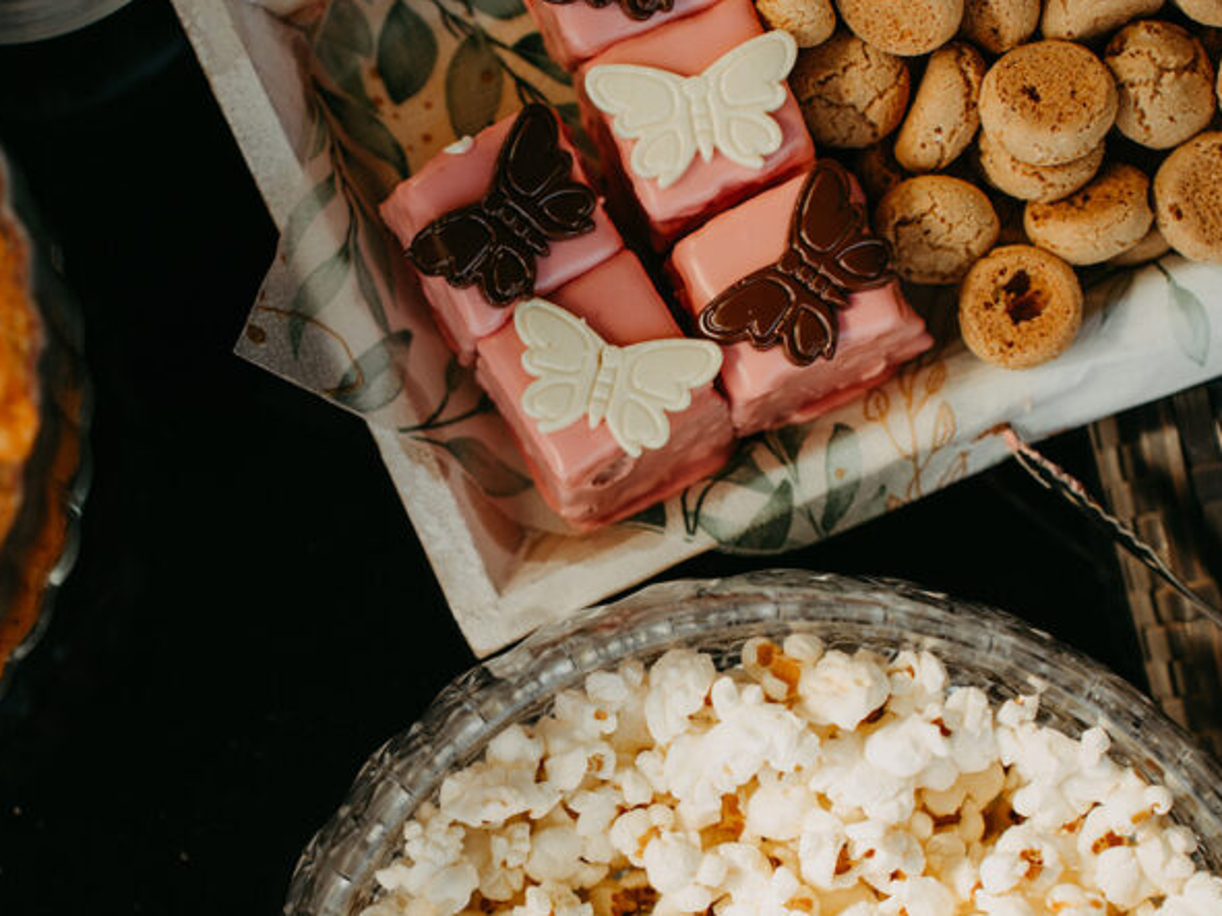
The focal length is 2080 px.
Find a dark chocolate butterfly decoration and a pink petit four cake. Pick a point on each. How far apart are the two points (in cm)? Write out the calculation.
Dark chocolate butterfly decoration: pixel (803, 273), depth ~ 43.0 cm
Pink petit four cake: pixel (606, 395), depth ~ 43.3 cm
Difference across the image ~ 4.7 cm
Depth difference = 43.3 - 43.0 = 0.3 cm
Distance = sqrt(difference across the image**2 + depth difference**2) = sqrt(4.7**2 + 0.3**2) = 4.7 cm
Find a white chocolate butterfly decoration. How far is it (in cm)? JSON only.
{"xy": [697, 108], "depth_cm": 43.6}
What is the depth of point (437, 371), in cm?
45.6
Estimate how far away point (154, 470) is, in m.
0.478
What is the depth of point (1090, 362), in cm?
45.1
